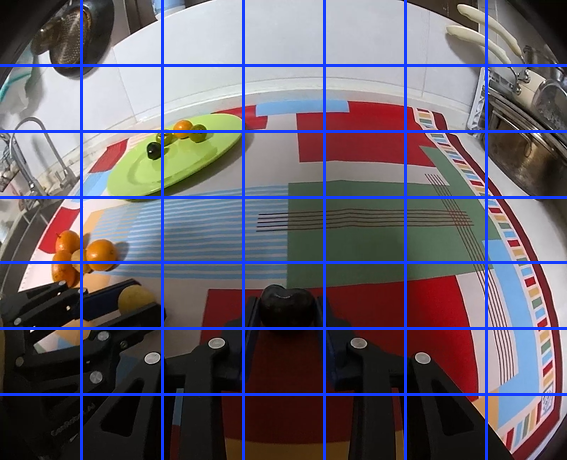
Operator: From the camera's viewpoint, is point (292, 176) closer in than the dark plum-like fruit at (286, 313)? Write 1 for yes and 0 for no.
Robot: 0
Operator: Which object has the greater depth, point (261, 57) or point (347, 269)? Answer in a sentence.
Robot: That's point (261, 57).
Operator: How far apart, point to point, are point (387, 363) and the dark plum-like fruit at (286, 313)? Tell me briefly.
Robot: Around 2.2 in.
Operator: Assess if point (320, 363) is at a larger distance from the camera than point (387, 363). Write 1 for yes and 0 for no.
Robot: 1
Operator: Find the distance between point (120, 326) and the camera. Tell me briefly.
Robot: Maybe 3.4 in.
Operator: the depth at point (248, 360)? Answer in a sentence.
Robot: Point (248, 360) sits about 3.0 in away.
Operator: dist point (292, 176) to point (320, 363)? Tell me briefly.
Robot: Looks like 6.8 in.
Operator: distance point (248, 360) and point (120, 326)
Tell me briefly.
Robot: Estimated: 3.0 in.
